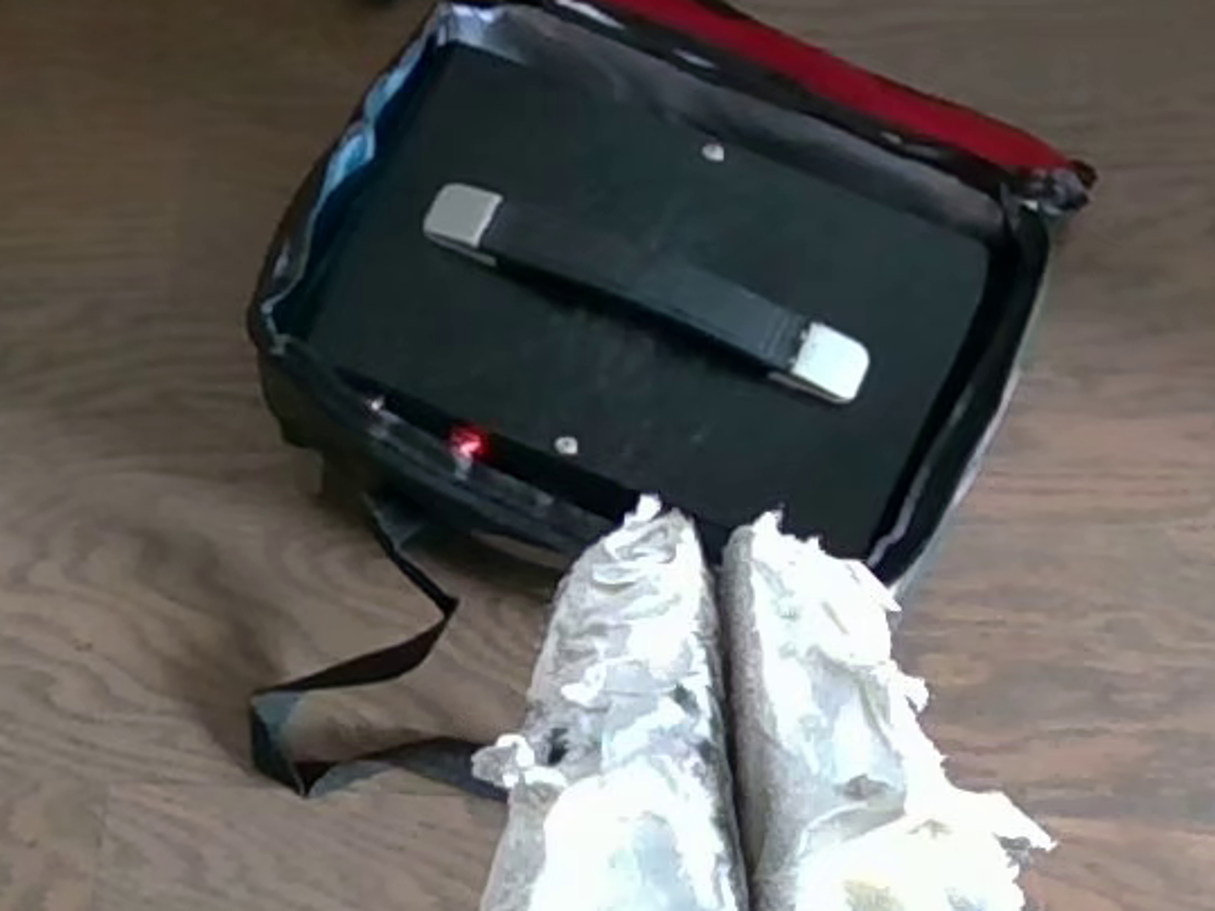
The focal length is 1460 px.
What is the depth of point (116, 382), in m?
0.768
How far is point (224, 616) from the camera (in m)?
0.734
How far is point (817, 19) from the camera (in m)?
0.803
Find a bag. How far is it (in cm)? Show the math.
Pixel: (654, 271)
Edges: (263, 272), (907, 578)
Apparent size = sqrt((907 - 263)**2 + (578 - 272)**2) = 713 px
True size ~ 28.8 cm
Distance = focal length * true size / apparent size = 1460 * 28.8 / 713 = 59.0 cm
